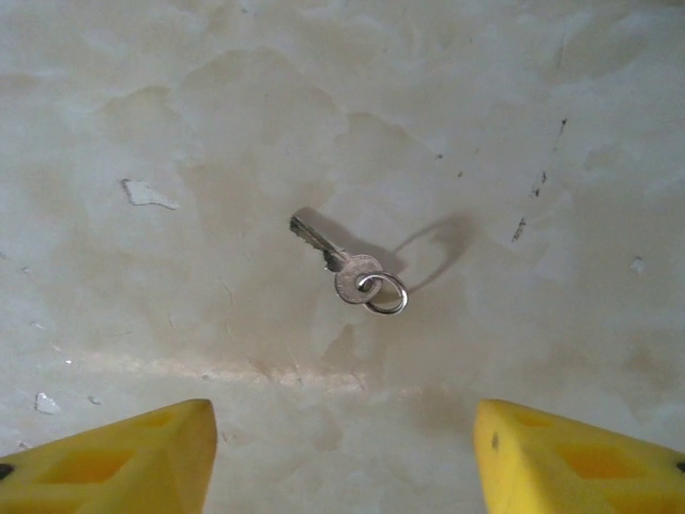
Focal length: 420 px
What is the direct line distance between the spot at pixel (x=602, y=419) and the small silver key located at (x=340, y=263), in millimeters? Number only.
104
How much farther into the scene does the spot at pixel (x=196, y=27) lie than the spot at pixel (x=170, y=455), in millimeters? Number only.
45
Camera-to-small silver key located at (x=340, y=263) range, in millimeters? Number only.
129
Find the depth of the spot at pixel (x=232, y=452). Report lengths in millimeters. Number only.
141
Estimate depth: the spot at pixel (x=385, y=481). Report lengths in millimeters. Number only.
144
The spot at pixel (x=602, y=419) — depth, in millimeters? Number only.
141
